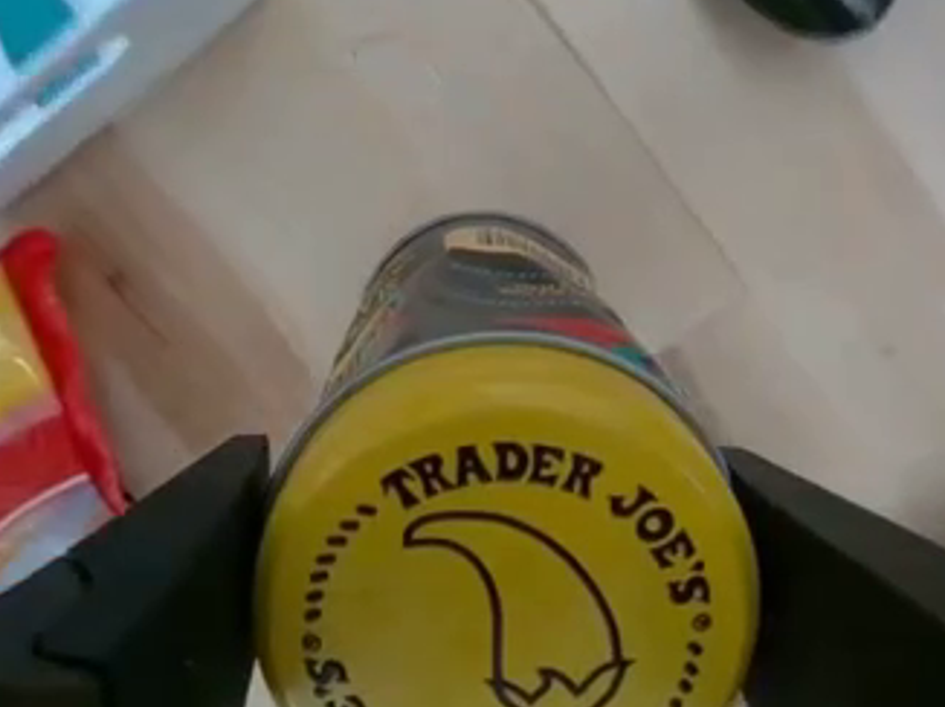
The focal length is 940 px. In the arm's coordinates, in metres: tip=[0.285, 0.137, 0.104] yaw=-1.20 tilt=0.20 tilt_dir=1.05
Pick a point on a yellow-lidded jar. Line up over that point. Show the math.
Yellow-lidded jar: at (497, 586)
Where the gripper would land: (494, 479)
Gap right in the image ≈ 0.001 m
Gap up in the image ≈ 0.001 m
Image right, in the arm's axes = (cos(yaw), sin(yaw)) = (cos(-1.20), sin(-1.20)) = (0.362, -0.932)
Image up, in the arm's axes = (-sin(yaw), cos(yaw)) = (0.932, 0.362)
Move = gap right · image right + gap up · image up = 0.001 · (0.362, -0.932) + 0.001 · (0.932, 0.362) = (0.001, -0.001) m
New position = tip + move = (0.285, 0.137) + (0.001, -0.001) = (0.286, 0.136) m
Length of the move = √(0.001² + (-0.001)²) = 0.001 m
Lined up already (within 0.02 m)? 0.001 < 0.02, so yes
